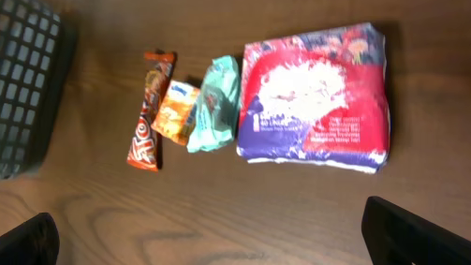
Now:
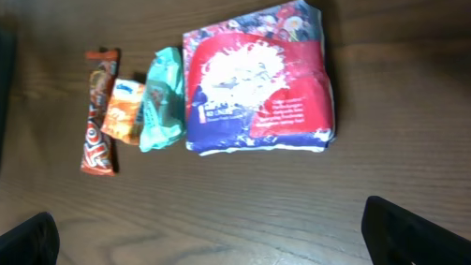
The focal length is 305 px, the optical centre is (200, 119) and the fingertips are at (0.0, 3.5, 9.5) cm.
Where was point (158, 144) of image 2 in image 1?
[207, 146]
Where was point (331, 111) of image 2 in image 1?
[387, 136]
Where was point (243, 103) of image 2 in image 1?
[300, 117]
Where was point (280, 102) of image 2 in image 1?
[337, 120]
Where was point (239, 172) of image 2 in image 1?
[284, 184]
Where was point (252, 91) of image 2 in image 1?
[310, 106]
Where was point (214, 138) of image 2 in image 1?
[266, 146]
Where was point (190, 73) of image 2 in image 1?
[248, 82]
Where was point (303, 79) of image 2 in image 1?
[363, 100]
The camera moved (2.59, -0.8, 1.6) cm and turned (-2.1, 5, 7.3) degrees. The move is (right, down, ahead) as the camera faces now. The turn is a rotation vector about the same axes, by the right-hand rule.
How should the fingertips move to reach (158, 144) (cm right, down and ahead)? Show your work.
In image 1: (207, 146)
Lens distortion: small
Corrected for the turn = (207, 146) rotated by (2.1, -5, -7.3) degrees = (183, 135)
Shift in x = 183 - 158 = 25 px
Pixels from centre = 183 - 200 = -17 px
Depth = (focal length · move right - pixels from centre · move ahead) / shift = (305 · 2.59 - (-17) · 1.6) / 25 = (789.95 - (-27.2)) / 25 = 817.15 / 25 = 32.7 cm
Right of the camera = (x - centre x) · depth / focal length = (158 - 200) · 32.7 / 305 = -4.5 cm
Down from the camera = (y - centre y) · depth / focal length = (144 - 119) · 32.7 / 305 = 2.7 cm
Offset = (right, down, depth) - fingertips = (-4.5, 2.7, 32.7) - (0.0, 3.5, 9.5) = (-4.5, -0.8, 23.2) cm
Between the fingers? no
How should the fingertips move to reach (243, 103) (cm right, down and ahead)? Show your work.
In image 1: (300, 117)
Lens distortion: small
Corrected for the turn = (300, 117) rotated by (2.1, -5, -7.3) degrees = (270, 95)
Shift in x = 270 - 243 = 27 px
Pixels from centre = 270 - 200 = 70 px
Depth = (focal length · move right - pixels from centre · move ahead) / shift = (305 · 2.59 - 70 · 1.6) / 27 = (789.95 - 112) / 27 = 677.95 / 27 = 25.1 cm
Right of the camera = (x - centre x) · depth / focal length = (243 - 200) · 25.1 / 305 = 3.5 cm
Down from the camera = (y - centre y) · depth / focal length = (103 - 119) · 25.1 / 305 = -1.3 cm
Offset = (right, down, depth) - fingertips = (3.5, -1.3, 25.1) - (0.0, 3.5, 9.5) = (3.5, -4.8, 15.6) cm
Between the fingers? no
